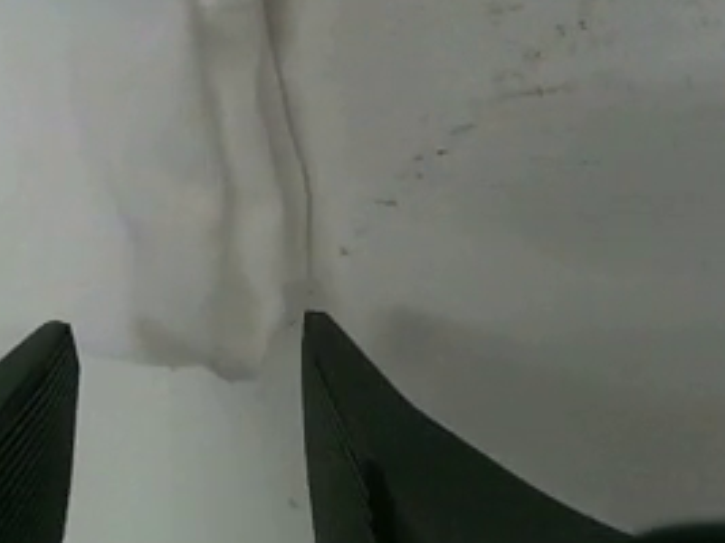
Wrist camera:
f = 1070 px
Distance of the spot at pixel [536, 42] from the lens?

It's about 5.8 in away.

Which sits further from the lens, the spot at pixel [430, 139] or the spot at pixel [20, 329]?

The spot at pixel [20, 329] is further.

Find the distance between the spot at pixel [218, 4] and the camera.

Somewhere near 6.8 in.

